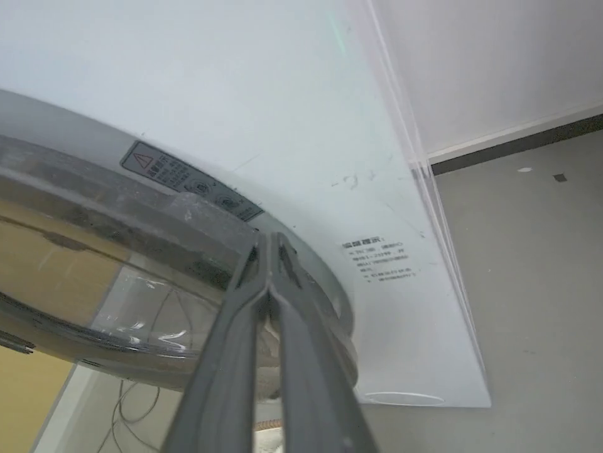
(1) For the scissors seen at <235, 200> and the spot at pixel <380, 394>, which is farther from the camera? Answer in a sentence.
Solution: I can't find the scissors in this picture.
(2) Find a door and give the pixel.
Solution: <51, 189>
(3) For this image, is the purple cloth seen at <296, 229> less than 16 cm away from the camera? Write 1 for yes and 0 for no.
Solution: This photo doesn't show any purple cloth.
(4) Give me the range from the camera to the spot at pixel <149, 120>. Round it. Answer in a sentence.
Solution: The estimated depth of the spot at pixel <149, 120> from the camera is 12 cm.
